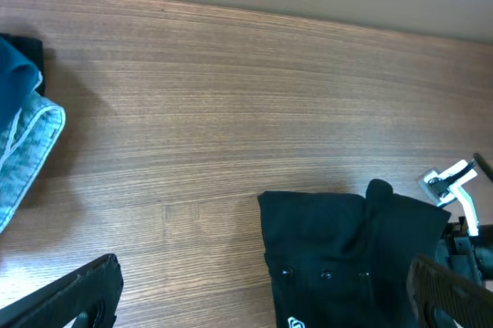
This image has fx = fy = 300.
How much further along its pointing direction must the tool tip go to reach the level of the cloth at (344, 240)? Use mm. Roughly is fine. Leave out the unit. Answer: 175
How much further along its pointing direction must the tool tip go to reach the level of the dark fabric at (14, 73)? Use mm. Roughly is fine. Leave out the unit. Answer: 184
For the next grasp on the dark fabric at (14, 73), shift left or shift right? Answer: left
Would the gripper have to move left or right to meet the cloth at (344, 240)? Answer: right
